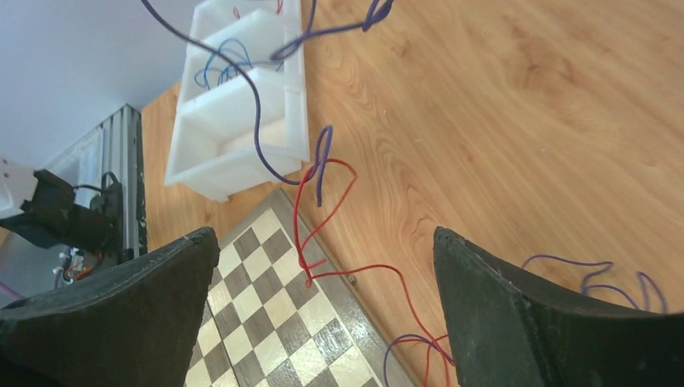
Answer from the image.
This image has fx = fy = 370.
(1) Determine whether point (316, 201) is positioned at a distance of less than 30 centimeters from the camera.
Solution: No.
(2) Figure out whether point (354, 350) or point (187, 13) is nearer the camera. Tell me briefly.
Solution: point (354, 350)
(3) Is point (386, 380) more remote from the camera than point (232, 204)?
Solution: No.
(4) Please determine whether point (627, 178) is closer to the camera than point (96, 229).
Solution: Yes.
